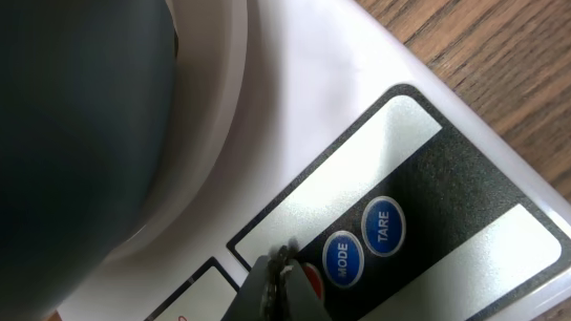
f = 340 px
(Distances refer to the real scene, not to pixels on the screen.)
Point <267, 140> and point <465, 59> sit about 0.061 m from each other.
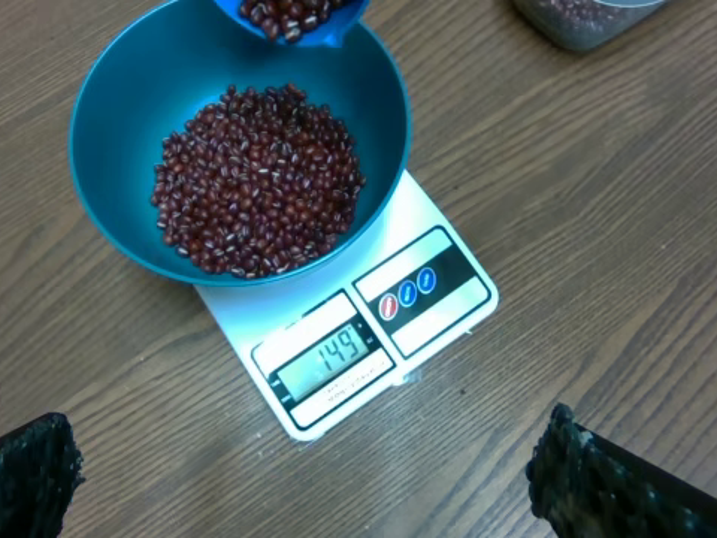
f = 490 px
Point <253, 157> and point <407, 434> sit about 0.186 m from each other.
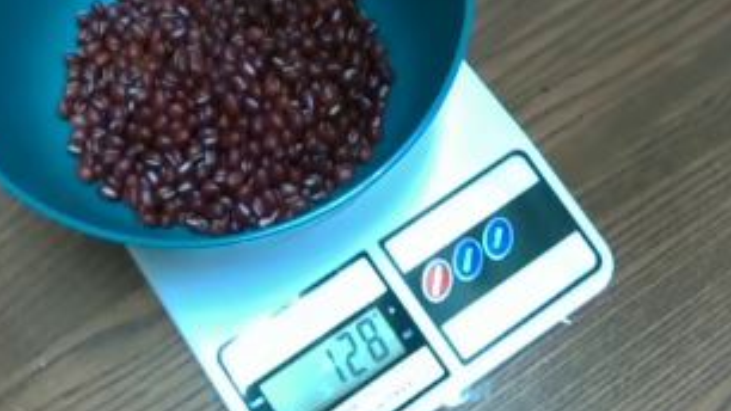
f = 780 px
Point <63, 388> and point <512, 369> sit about 0.176 m from each other.
